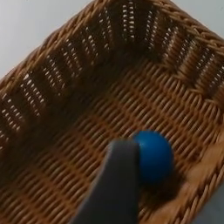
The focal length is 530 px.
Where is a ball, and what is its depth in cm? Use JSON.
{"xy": [151, 156], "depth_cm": 45.3}
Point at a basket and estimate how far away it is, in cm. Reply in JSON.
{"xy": [188, 19], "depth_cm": 50.6}
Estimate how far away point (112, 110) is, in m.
0.516
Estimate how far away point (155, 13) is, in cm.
52.2
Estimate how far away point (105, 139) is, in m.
0.499
